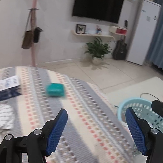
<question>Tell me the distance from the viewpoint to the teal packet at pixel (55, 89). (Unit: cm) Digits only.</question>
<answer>30</answer>
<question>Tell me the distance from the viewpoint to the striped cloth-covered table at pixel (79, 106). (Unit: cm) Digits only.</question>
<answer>29</answer>
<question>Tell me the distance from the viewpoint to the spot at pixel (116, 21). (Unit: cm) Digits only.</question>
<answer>194</answer>
